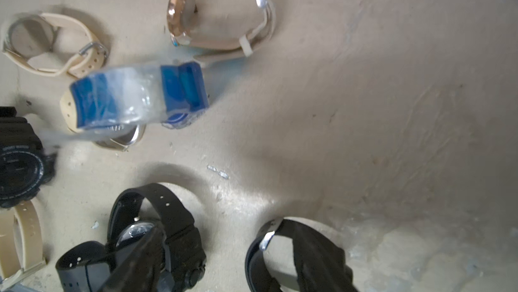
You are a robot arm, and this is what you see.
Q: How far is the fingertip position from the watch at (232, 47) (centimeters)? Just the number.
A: 10.0
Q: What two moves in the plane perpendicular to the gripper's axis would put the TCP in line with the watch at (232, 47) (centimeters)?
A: 0.2 to the right and 6.6 up
